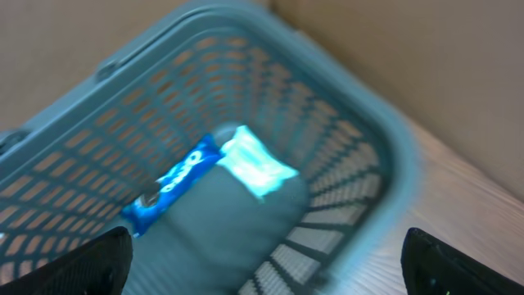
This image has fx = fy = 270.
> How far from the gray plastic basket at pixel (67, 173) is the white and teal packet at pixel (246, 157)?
26.1 centimeters
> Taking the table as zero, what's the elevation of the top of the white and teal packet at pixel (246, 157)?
5.3 centimeters
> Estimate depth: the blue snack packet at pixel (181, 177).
45.0 centimeters
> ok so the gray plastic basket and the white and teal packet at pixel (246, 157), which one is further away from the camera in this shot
the white and teal packet
